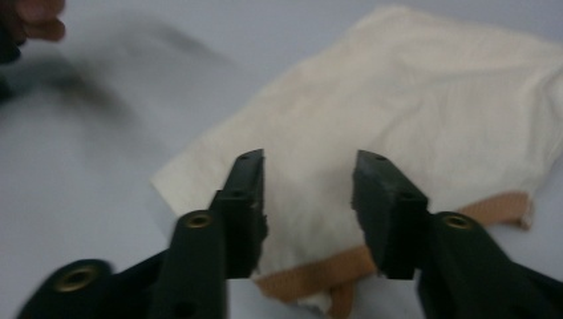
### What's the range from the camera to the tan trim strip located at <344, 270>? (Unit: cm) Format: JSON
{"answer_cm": 11.5}

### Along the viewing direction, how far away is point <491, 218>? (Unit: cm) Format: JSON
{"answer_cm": 12.4}

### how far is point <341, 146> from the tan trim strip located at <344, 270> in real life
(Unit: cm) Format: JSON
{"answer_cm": 6.2}

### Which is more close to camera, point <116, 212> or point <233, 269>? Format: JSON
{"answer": "point <233, 269>"}

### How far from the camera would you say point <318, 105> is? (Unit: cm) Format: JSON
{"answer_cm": 17.0}

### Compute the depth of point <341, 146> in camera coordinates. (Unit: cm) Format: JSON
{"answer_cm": 15.0}

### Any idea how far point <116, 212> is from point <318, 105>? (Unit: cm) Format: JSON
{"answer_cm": 13.4}

